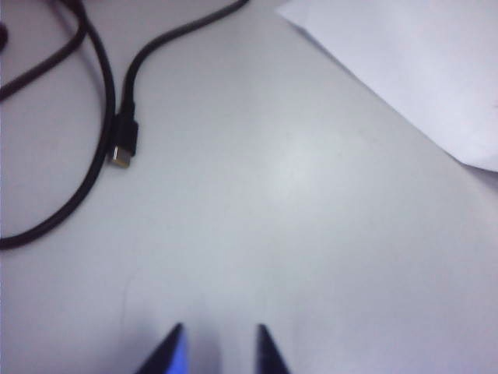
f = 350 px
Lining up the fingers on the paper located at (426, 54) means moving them 11.9 centimeters right and 4.3 centimeters up.
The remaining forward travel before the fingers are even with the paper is 18.2 centimeters.
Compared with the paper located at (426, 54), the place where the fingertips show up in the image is lower.
